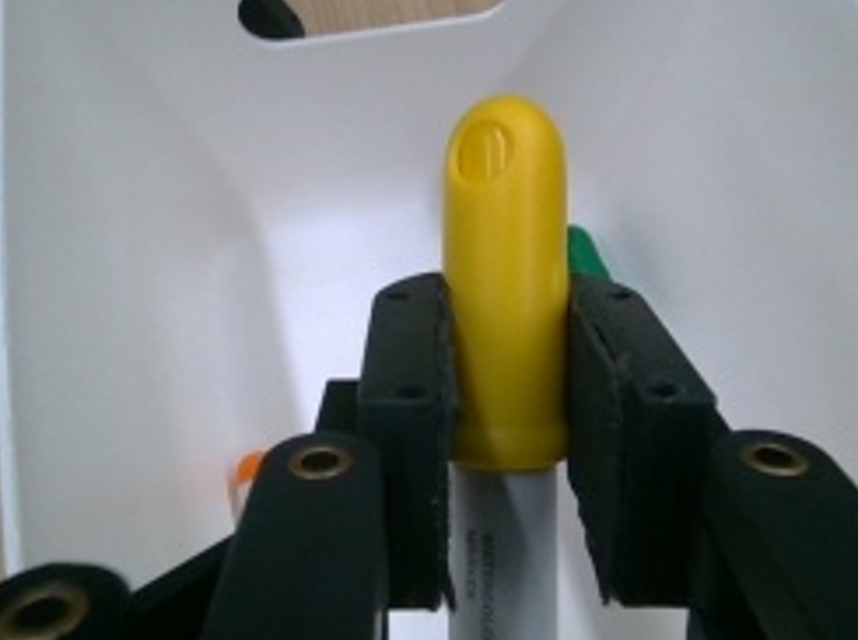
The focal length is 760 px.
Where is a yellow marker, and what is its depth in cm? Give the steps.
Location: (506, 271)
Edges: (504, 96), (504, 470)
Size in the image = 470 - 96 = 374 px
Actual size ≈ 5.1 cm
Depth = focal length · actual size / size in the image = 760 · 5.1 / 374 = 10.4 cm
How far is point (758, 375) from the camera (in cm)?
23.9
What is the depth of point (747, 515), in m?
0.063
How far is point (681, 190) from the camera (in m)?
0.253
